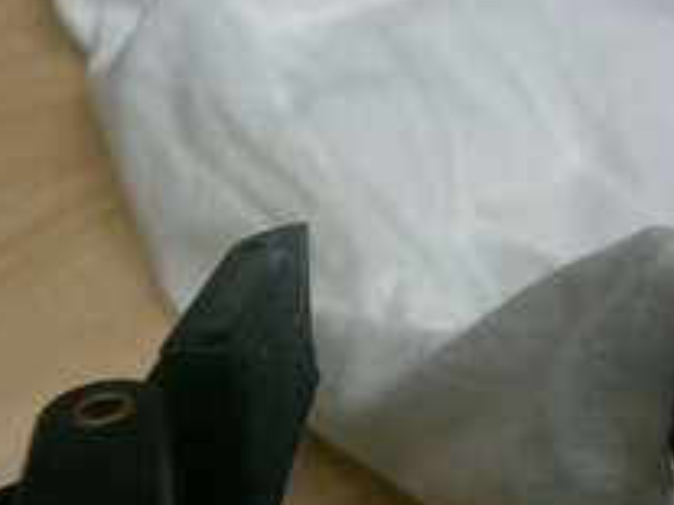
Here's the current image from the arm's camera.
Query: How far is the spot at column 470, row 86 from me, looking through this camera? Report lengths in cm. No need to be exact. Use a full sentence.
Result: The spot at column 470, row 86 has a depth from the camera of 28 centimeters.
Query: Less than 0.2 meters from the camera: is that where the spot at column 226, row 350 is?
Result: yes
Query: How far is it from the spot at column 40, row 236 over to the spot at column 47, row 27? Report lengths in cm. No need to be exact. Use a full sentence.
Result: The vector from the spot at column 40, row 236 to the spot at column 47, row 27 has a length of 11 centimeters.
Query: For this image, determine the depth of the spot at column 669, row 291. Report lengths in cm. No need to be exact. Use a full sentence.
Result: Seen from the camera, the spot at column 669, row 291 lies at a depth of 9 centimeters.
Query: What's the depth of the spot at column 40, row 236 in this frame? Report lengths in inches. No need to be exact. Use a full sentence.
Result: The spot at column 40, row 236 lies at roughly 9 inches from the camera.
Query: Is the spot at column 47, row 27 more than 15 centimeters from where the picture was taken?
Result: yes
